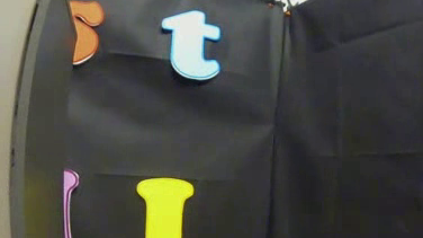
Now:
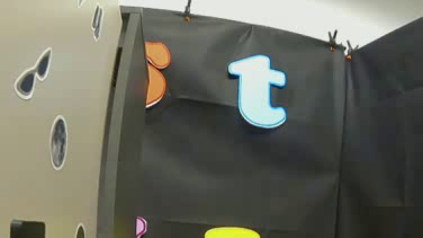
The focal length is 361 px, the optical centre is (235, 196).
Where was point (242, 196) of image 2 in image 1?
[175, 148]
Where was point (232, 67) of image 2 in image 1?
[165, 22]
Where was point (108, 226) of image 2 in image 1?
[20, 171]
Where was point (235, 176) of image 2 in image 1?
[167, 129]
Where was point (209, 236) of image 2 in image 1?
[142, 187]
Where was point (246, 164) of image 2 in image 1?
[179, 115]
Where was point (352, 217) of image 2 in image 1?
[287, 169]
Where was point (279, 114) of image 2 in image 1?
[212, 66]
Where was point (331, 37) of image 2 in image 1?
out of view
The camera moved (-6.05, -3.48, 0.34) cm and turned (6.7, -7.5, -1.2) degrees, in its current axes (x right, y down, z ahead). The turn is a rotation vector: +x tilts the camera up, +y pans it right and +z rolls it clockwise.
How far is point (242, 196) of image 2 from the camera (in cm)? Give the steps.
Match in image 1: (175, 148)
Lens distortion: too large to triangulate
Estimated depth ≈ 107.4 cm
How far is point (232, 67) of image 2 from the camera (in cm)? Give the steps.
Match in image 1: (165, 22)
Lens distortion: too large to triangulate
Estimated depth ≈ 110.3 cm
